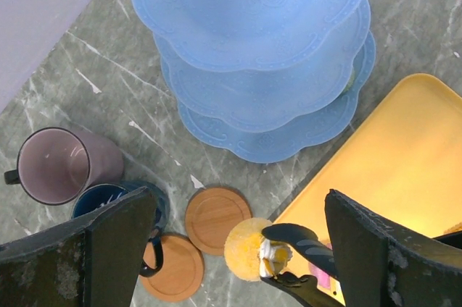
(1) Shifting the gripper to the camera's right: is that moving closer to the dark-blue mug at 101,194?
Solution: No
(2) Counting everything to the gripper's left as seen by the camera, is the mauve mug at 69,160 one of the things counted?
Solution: Yes
